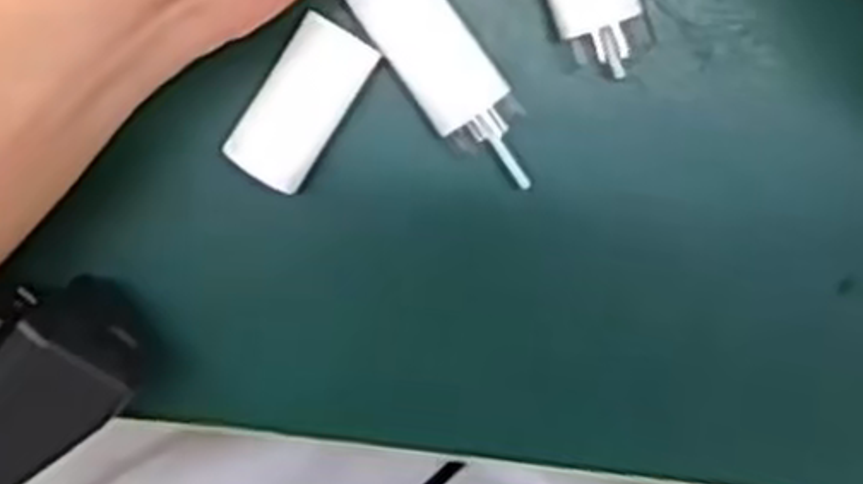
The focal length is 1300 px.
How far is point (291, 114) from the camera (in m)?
0.302
